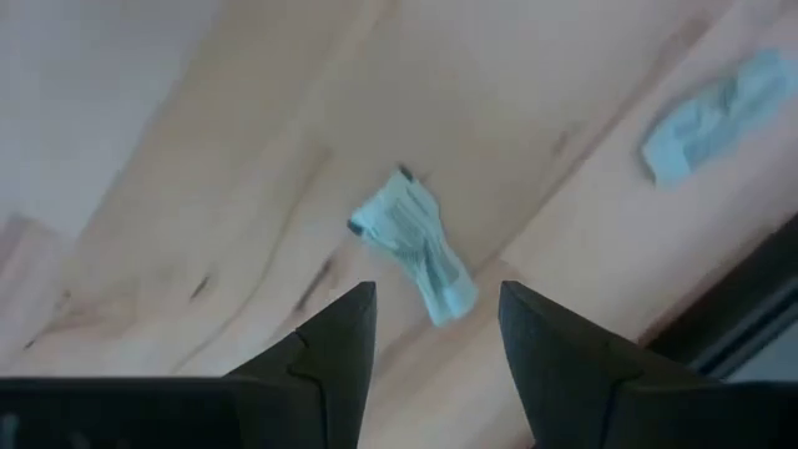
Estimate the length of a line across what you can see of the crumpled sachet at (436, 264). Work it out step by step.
True size ≈ 5.8 cm
Opposite edges: (375, 194), (473, 305)
Apparent size = √((473 − 375)² + (305 − 194)²) = 148 px
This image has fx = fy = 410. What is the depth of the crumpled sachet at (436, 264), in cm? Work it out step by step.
Distance from the camera = focal length × true size ÷ apparent size = 410 × 5.8 ÷ 148 = 16.1 cm
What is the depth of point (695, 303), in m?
0.186
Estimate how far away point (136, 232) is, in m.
0.145
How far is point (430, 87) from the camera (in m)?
0.139
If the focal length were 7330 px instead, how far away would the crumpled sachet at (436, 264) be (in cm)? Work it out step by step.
Distance from the camera = focal length × true size ÷ apparent size = 7330 × 5.8 ÷ 148 = 287.3 cm
